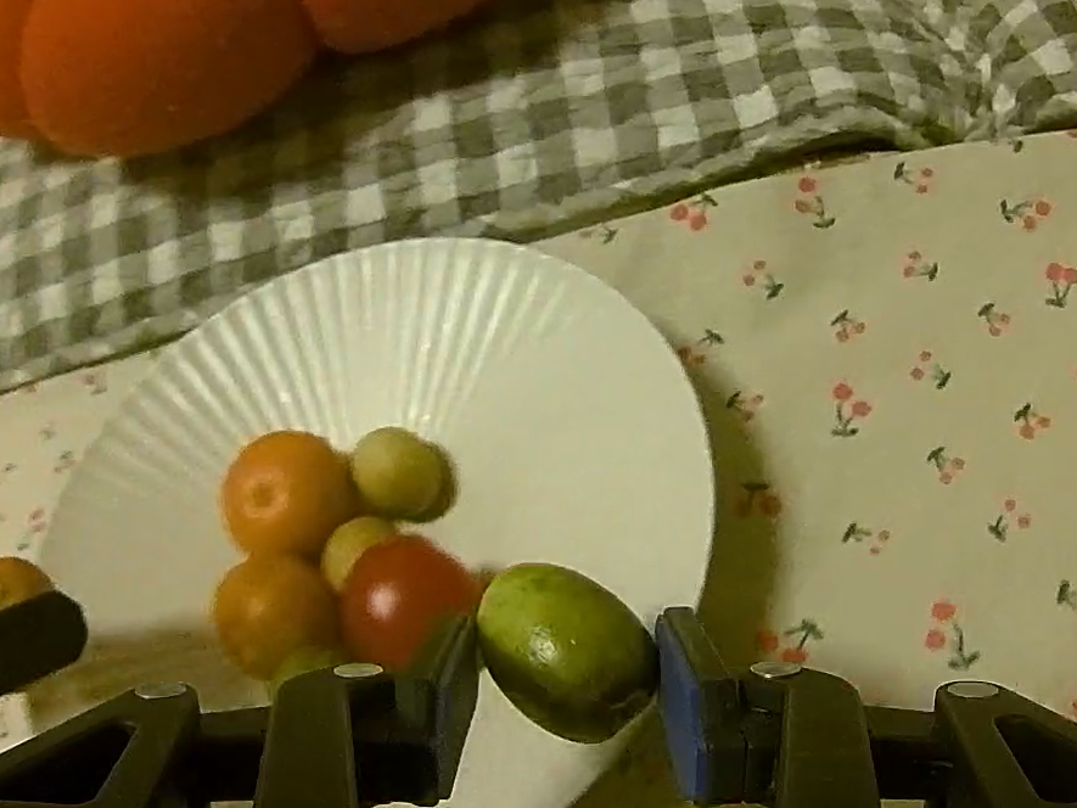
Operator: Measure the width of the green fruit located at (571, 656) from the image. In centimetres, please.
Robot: 3.1
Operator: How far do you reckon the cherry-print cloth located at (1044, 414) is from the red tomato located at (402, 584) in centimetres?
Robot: 19.1
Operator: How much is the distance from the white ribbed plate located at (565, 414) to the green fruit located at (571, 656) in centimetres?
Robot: 13.6
